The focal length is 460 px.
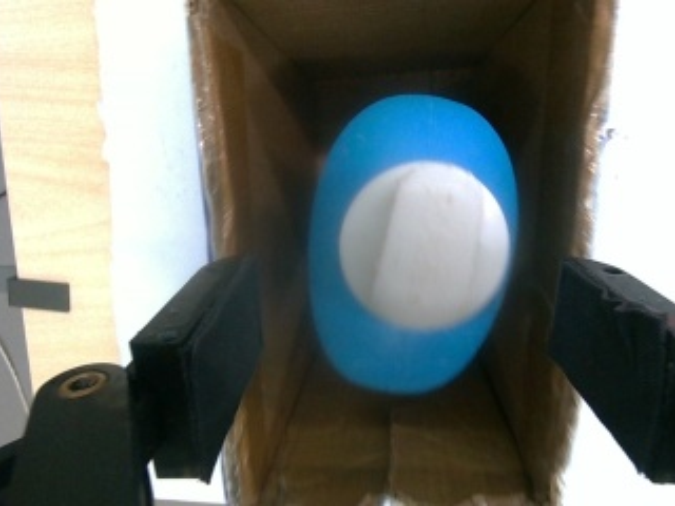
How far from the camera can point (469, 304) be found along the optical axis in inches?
3.99

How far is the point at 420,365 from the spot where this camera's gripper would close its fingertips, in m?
0.022

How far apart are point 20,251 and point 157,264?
0.358 ft

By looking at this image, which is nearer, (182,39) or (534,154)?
(534,154)

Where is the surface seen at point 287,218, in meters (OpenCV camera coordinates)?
(-0.020, -0.014, 0.191)

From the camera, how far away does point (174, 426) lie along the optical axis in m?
0.070

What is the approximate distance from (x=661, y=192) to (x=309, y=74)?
0.704 ft

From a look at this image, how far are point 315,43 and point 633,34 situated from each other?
19.0 centimetres

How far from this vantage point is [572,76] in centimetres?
11.5

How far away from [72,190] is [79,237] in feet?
0.105

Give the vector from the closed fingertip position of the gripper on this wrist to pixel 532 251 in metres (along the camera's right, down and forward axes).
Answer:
(0.043, -0.008, 0.021)

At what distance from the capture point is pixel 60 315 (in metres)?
0.338

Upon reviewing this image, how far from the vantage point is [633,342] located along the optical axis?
0.230ft

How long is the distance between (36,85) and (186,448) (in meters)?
0.326

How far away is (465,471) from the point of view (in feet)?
0.453

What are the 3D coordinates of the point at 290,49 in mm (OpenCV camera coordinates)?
(-19, -83, 188)

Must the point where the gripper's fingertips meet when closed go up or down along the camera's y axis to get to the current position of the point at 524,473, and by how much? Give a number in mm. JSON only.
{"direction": "down", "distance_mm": 60}

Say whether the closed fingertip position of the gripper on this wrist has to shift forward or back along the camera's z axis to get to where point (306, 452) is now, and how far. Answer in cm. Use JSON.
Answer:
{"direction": "forward", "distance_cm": 3.7}

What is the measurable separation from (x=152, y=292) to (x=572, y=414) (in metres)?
0.275

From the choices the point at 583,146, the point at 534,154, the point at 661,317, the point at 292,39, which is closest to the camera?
the point at 661,317

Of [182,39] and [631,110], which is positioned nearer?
[631,110]

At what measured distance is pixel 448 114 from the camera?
4.44 inches

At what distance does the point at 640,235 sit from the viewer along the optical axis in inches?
10.41

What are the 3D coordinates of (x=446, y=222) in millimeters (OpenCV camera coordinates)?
(23, -6, 97)

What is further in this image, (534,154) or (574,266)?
(534,154)

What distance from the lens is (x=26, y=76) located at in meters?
0.309

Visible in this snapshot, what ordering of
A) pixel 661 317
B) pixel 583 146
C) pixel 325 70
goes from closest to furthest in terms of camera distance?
pixel 661 317
pixel 583 146
pixel 325 70
